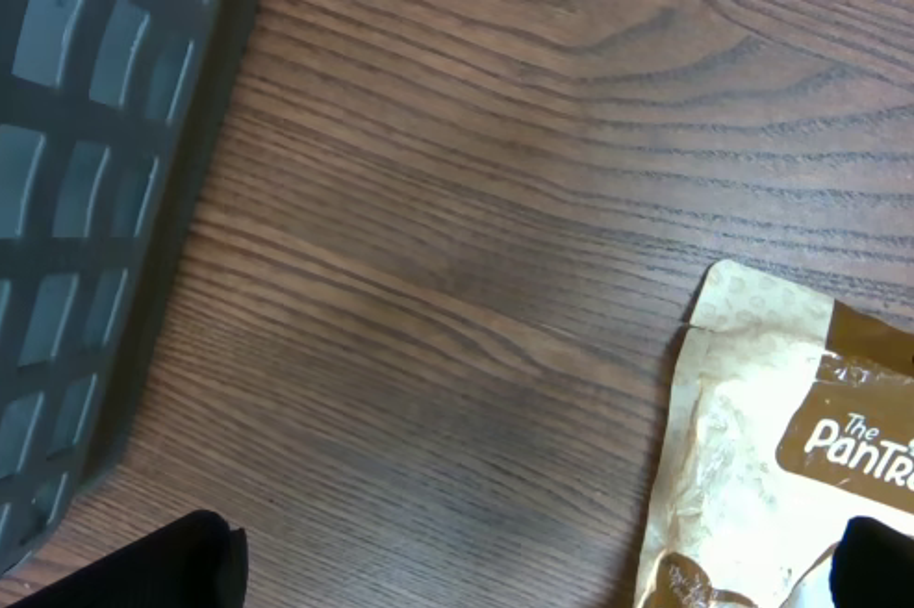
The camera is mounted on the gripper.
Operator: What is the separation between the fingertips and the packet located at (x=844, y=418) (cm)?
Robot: approx. 15.5 cm
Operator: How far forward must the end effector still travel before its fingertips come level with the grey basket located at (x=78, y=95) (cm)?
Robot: approx. 8.8 cm
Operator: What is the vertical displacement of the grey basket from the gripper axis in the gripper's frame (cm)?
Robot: 6.1 cm up
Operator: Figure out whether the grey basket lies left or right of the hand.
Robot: left
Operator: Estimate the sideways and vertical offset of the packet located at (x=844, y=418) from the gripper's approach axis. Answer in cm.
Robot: 11.0 cm right, 4.3 cm down
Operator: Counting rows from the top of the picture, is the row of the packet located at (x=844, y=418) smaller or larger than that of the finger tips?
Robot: smaller
